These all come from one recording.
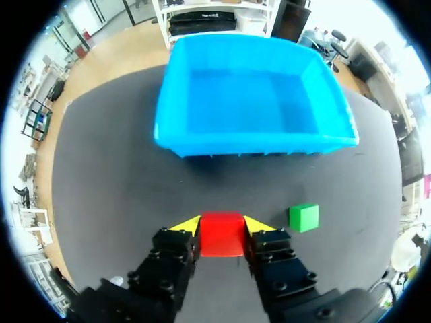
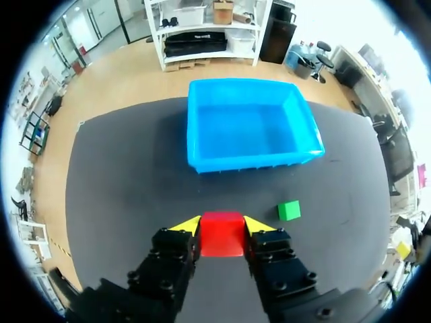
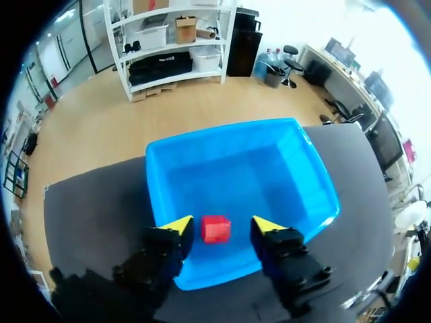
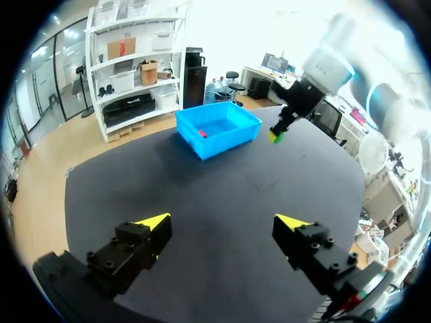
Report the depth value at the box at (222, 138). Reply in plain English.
Somewhere near 0.360 meters.
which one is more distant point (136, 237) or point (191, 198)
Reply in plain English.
Farther: point (191, 198)
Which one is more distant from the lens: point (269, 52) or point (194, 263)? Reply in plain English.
It would be point (269, 52).
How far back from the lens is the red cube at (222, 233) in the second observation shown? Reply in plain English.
0.096 meters or so.
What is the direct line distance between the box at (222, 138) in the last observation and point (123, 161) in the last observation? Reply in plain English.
Around 0.288 meters.
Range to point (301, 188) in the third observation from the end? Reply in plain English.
The depth is 0.251 meters.
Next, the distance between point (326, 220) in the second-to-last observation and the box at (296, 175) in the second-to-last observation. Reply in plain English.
I get 0.104 meters.
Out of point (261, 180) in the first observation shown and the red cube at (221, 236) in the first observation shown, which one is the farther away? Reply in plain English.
Point (261, 180) in the first observation shown is further.
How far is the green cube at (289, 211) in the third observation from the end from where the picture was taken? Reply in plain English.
0.209 meters from the camera.
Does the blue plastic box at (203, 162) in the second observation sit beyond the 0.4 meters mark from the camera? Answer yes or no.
no
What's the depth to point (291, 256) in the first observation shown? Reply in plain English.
About 0.058 meters from the camera.
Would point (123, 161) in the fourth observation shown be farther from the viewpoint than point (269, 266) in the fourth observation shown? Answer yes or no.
yes
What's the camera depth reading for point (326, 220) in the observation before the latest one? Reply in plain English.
Somewhere near 0.134 meters.
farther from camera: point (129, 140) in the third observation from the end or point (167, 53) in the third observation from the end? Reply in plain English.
Point (167, 53) in the third observation from the end is further.
